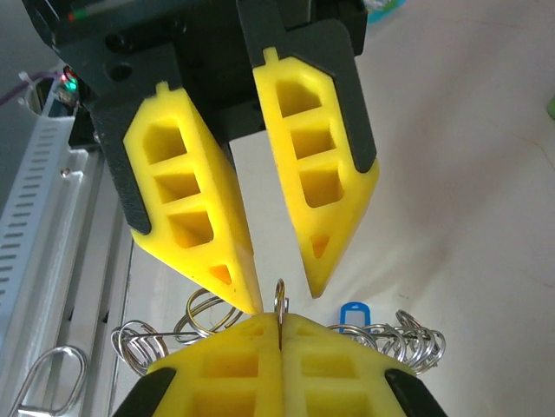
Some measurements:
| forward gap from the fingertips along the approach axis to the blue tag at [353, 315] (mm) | 132 |
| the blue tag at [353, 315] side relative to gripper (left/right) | right |
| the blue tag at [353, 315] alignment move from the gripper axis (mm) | right by 58 and down by 122 |
